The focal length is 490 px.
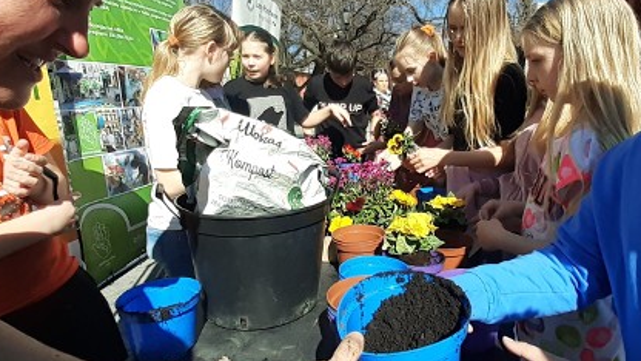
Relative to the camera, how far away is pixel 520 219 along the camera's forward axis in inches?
88.9

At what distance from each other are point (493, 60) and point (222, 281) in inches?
80.0

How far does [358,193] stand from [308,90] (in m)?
3.67

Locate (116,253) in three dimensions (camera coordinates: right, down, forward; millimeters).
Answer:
(-1869, 674, 4634)

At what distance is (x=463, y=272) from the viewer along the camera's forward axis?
141cm

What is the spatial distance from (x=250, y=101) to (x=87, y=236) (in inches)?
74.6

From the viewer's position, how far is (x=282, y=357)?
150cm

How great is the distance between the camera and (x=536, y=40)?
6.32 feet

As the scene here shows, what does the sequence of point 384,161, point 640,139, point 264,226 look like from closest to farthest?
1. point 640,139
2. point 264,226
3. point 384,161

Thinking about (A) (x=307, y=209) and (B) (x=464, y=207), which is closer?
(A) (x=307, y=209)

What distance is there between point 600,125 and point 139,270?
435 cm

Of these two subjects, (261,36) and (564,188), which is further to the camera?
(261,36)

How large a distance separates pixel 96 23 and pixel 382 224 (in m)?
3.21

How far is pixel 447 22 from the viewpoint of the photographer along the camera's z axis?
311 cm

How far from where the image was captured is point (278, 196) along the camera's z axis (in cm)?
162

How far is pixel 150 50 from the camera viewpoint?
5.25m

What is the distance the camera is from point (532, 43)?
1.96 meters

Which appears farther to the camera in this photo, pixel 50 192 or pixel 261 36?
pixel 261 36

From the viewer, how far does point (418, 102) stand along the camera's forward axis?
398 centimetres

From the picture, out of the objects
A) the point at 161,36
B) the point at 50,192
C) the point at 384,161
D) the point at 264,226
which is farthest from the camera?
the point at 161,36

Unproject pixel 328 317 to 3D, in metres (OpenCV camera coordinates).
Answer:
(0.03, 0.43, 1.53)

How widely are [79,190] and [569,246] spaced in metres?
3.93

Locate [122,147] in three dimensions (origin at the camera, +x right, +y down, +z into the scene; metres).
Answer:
(-1.86, -0.31, 4.76)
